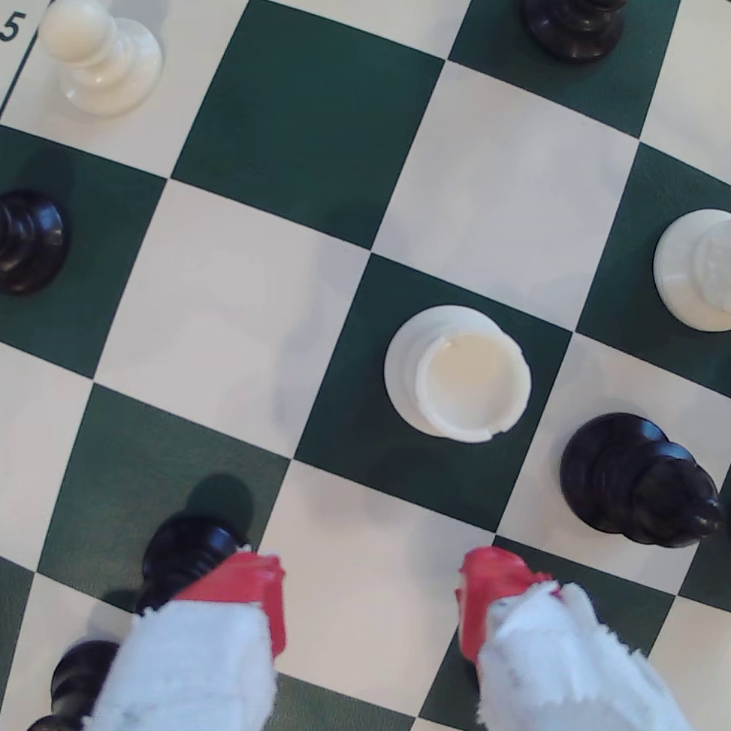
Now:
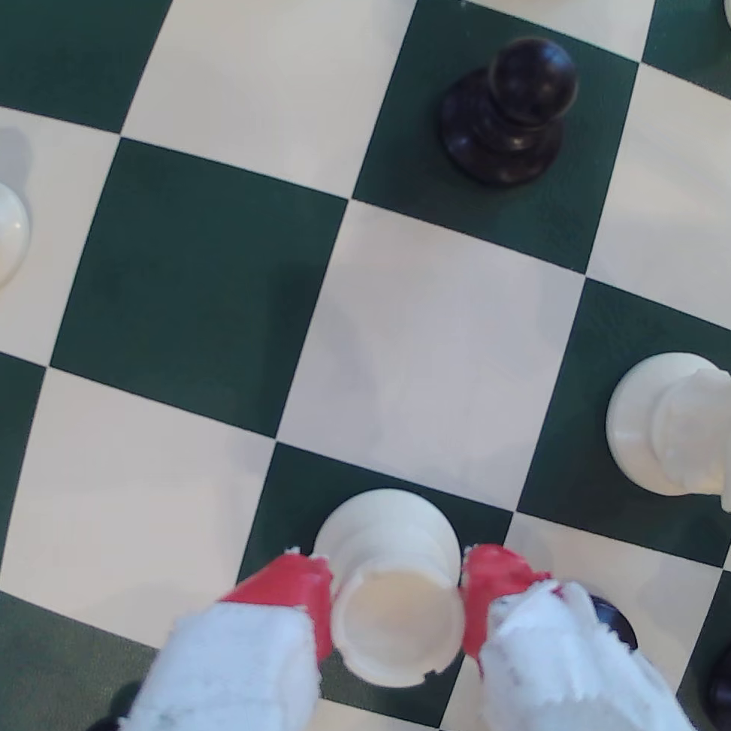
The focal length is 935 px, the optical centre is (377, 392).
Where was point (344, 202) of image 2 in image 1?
[441, 62]
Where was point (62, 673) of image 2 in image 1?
[146, 466]
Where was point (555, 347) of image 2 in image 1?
[612, 196]
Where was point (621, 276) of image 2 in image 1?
[669, 145]
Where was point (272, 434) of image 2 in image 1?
[367, 246]
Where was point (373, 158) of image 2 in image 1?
[466, 31]
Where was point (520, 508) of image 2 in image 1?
[578, 329]
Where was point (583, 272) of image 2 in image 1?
[637, 137]
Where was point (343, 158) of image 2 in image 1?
[442, 28]
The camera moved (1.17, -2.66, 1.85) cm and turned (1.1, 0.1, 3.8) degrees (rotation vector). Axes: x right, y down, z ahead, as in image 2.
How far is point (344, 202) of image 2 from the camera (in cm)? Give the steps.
Match in image 1: (441, 62)
Lens distortion: too large to triangulate
Estimated depth ~ 13.2 cm
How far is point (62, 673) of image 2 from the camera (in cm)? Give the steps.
Match in image 1: (146, 466)
Lens distortion: too large to triangulate
Estimated depth ~ 13.3 cm
